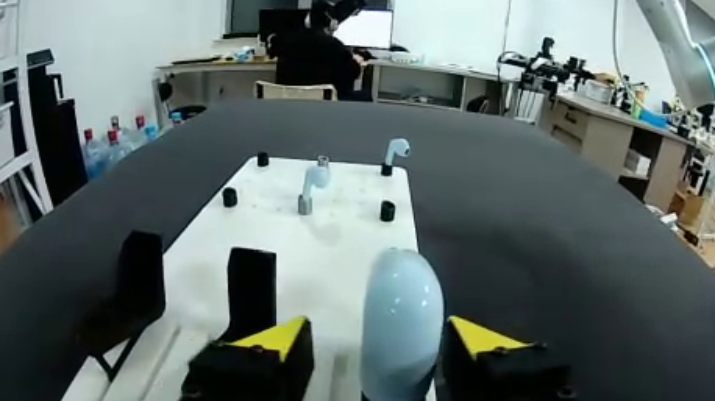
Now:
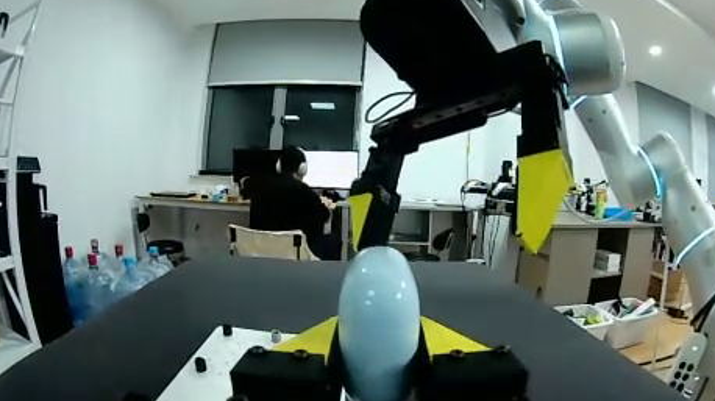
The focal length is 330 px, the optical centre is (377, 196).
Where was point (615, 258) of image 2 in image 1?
[645, 162]
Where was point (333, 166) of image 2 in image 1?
[365, 25]
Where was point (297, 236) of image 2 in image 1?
[327, 90]
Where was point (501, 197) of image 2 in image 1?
[540, 73]
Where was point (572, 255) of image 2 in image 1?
[604, 146]
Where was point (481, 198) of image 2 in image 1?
[518, 71]
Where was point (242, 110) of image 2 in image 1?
out of view
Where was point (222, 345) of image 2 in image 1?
[257, 176]
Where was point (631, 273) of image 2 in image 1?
[658, 182]
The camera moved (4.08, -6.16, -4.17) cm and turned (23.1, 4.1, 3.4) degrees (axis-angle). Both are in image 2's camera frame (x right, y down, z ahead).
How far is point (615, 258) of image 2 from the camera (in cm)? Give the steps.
Same point in image 1: (645, 162)
Lens distortion: too large to triangulate
Depth ~ 166.0 cm
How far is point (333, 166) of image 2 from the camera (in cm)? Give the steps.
Same point in image 1: (365, 25)
Lens distortion: too large to triangulate
Depth ~ 253.0 cm
